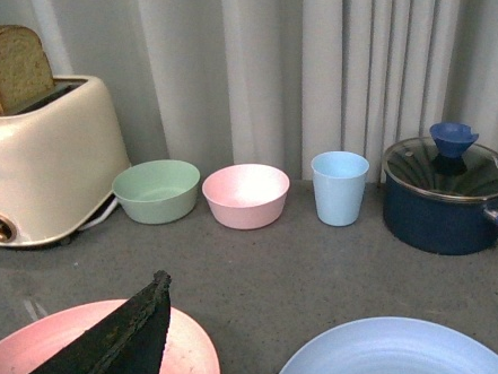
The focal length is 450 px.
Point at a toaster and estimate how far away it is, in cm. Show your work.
Pixel: (37, 167)
Edge pixels: (21, 110), (63, 239)
Size in pixels = √((63 - 21)² + (239 - 110)²) = 136 px
Real size ≈ 15.7 cm
Distance = focal length × real size / size in pixels = 450 × 15.7 / 136 = 51.9 cm
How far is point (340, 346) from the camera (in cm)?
40.2
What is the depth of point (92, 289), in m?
0.494
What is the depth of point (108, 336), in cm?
7.7
